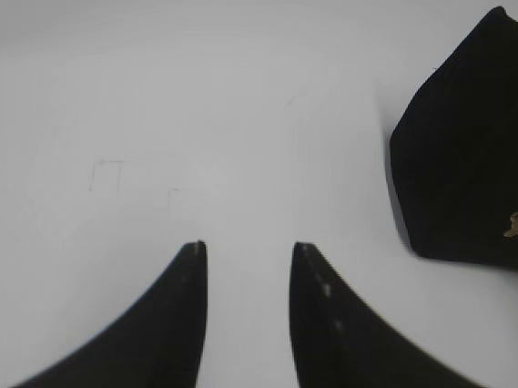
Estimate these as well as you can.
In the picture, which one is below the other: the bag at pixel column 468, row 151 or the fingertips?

The fingertips

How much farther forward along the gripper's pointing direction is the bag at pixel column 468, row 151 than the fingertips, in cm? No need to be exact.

~24cm

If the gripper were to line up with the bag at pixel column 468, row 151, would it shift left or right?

Right

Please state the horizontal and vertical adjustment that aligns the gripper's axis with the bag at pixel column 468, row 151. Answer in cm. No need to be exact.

18cm right, 5cm down

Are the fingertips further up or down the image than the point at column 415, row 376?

Up

